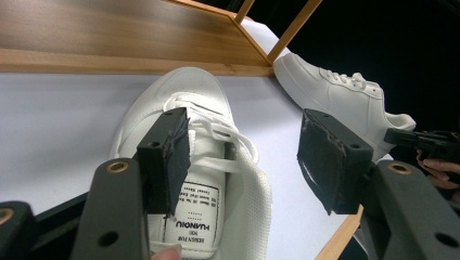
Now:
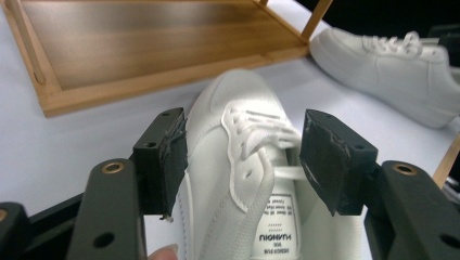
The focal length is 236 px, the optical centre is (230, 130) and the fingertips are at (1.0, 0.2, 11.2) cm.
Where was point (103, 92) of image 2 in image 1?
[46, 60]
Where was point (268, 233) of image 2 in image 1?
[186, 220]
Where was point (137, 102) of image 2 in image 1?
[83, 79]
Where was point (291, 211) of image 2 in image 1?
[215, 204]
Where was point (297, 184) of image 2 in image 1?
[229, 178]
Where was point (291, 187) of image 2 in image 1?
[221, 180]
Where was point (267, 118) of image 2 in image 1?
[209, 112]
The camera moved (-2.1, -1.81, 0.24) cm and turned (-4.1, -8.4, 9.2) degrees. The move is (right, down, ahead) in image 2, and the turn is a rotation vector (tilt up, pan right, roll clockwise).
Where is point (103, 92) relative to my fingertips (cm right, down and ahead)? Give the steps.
Same point in image 1: (46, 60)
Lens distortion: small
Corrected for the turn = (46, 60) rotated by (4.1, 8.4, -9.2) degrees = (84, 75)
Parallax in x = 84 − 103 = -19 px
Pixels from centre = 84 − 230 = -146 px
Depth = (focal length × move right − pixels from centre × move ahead) / parallax = (236 × (-2.1) − (-146) × 0.24) / (-19) = (-495.6 − (-35.04)) / (-19) = -460.56 / (-19) = 24.2 cm
Right of the camera = (x − centre x) × depth / focal length = (103 − 230) × 24.2 / 236 = -13.0 cm
Down from the camera = (y − centre y) × depth / focal length = (92 − 130) × 24.2 / 236 = -3.9 cm
From the fingertips = (right, down, depth) − fingertips = (-13.0, -3.9, 24.2) − (1.0, 0.2, 11.2) = (-14.0, -4.1, 13.0) cm
Would closing now pinch that exact spot? no
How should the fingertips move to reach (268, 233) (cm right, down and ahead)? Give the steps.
Same point in image 1: (186, 220)
Lens distortion: small
Corrected for the turn = (186, 220) rotated by (4.1, 8.4, -9.2) degrees = (235, 203)
Parallax in x = 235 − 268 = -33 px
Pixels from centre = 235 − 230 = 5 px
Depth = (focal length × move right − pixels from centre × move ahead) / parallax = (236 × (-2.1) − 5 × 0.24) / (-33) = (-495.6 − 1.2) / (-33) = -496.8 / (-33) = 15.1 cm
Right of the camera = (x − centre x) × depth / focal length = (268 − 230) × 15.1 / 236 = 2.4 cm
Down from the camera = (y − centre y) × depth / focal length = (233 − 130) × 15.1 / 236 = 6.6 cm
From the fingertips = (right, down, depth) − fingertips = (2.4, 6.6, 15.1) − (1.0, 0.2, 11.2) = (1.4, 6.4, 3.9) cm
Would closing now pinch that exact spot? no
